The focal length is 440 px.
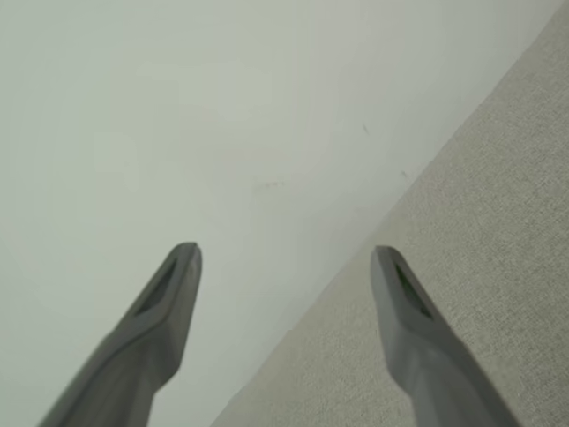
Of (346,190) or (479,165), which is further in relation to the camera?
(346,190)

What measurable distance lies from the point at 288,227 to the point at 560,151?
0.52 metres

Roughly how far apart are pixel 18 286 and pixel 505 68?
0.93 meters

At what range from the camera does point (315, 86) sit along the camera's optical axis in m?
0.62

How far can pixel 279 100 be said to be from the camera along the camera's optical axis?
629mm

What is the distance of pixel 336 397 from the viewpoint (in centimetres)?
32.3

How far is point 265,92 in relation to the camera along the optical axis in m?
0.63

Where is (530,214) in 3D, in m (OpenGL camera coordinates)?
(0.136, 0.000, -0.237)

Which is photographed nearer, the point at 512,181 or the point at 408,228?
the point at 512,181

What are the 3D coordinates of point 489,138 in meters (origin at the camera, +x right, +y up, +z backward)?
(0.152, 0.056, -0.321)

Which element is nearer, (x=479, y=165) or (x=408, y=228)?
(x=479, y=165)

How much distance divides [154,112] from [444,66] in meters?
0.42

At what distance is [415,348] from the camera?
80 millimetres

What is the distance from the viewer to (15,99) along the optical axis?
664 millimetres

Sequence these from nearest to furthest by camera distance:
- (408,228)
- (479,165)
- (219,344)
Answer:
(479,165) < (408,228) < (219,344)

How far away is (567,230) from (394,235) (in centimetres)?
18.1

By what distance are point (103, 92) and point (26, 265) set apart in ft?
1.30

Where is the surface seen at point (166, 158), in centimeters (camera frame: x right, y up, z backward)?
(-18.7, 8.8, -69.1)

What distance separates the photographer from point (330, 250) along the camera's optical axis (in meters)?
0.75

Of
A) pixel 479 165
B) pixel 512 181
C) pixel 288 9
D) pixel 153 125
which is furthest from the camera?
pixel 153 125

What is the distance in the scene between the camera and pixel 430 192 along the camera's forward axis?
1.197 ft

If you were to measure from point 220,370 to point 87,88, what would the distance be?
0.61 metres

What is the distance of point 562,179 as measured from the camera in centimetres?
23.0
